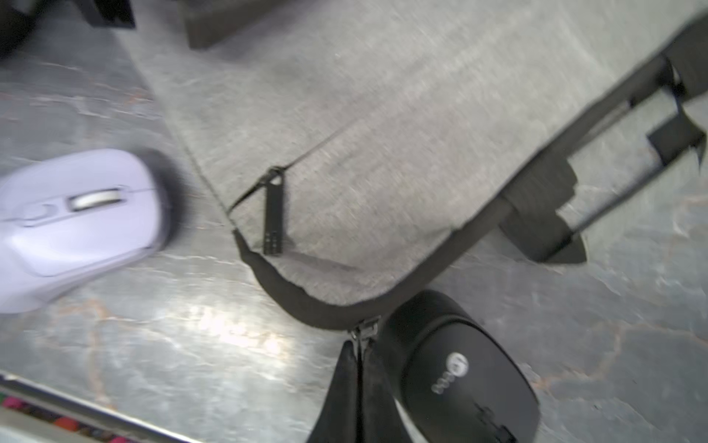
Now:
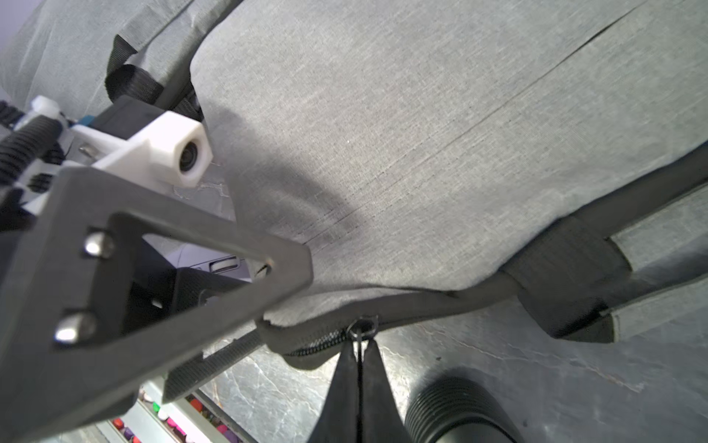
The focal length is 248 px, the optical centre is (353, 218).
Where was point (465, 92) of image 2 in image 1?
out of view
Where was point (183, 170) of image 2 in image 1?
moved
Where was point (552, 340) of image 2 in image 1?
[500, 242]
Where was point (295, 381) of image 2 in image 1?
[232, 344]
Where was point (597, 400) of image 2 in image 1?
[535, 287]
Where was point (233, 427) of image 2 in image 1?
[138, 434]
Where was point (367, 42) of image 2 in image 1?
out of view
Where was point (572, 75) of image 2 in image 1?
out of view
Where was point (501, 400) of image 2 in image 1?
[462, 306]
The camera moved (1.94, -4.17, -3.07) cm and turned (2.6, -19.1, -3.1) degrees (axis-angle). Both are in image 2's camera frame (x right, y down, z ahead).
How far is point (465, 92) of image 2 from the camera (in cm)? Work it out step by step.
Same point in image 1: out of view, so can't triangulate
Depth ~ 13.7 cm
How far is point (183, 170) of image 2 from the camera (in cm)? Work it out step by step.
Same point in image 1: it moved, so can't triangulate
Depth ~ 12.5 cm
